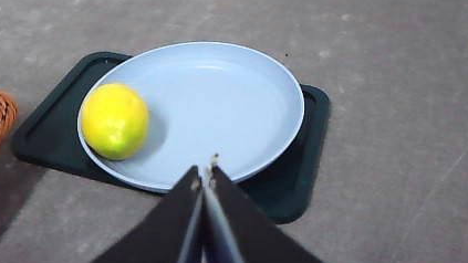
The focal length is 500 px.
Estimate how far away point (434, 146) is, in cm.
43.3
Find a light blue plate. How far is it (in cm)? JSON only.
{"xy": [224, 100], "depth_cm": 47.5}
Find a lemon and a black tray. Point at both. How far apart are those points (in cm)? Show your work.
Lemon: at (115, 114), depth ≈ 39.6 cm
Black tray: at (44, 141), depth ≈ 45.1 cm
Offset across the image ≈ 7.9 cm
Depth offset = 45.1 - 39.6 = 5.5 cm
Straight-line distance = sqrt(offset across the image^2 + depth offset^2) = sqrt(7.9^2 + 5.5^2) = 9.6 cm
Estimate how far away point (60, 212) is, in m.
0.396
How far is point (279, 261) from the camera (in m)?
0.083
